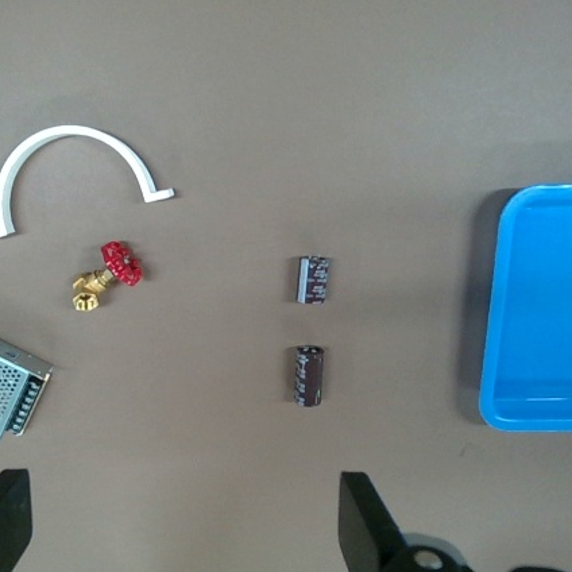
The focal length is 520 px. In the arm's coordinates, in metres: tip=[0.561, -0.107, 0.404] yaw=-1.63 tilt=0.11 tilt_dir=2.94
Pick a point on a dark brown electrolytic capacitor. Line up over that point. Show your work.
Dark brown electrolytic capacitor: at (310, 356)
Going straight down, the gripper lands at: (213, 284)
Gap right in the image ≈ 0.102 m
Gap up in the image ≈ -0.076 m
Image right, in the arm's axes = (cos(yaw), sin(yaw)) = (cos(-1.63), sin(-1.63)) = (-0.059, -0.998)
Image up, in the arm's axes = (-sin(yaw), cos(yaw)) = (0.998, -0.059)
Move = gap right * image right + gap up * image up = 0.102 * (-0.059, -0.998) + (-0.076) * (0.998, -0.059) = (-0.082, -0.097) m
New position = tip + move = (0.561, -0.107) + (-0.082, -0.097) = (0.479, -0.204) m
Length of the move = sqrt((-0.082)^2 + (-0.097)^2) = 0.127 m
Lined up before the move (within 0.02 m)? 0.127 >= 0.02, so no
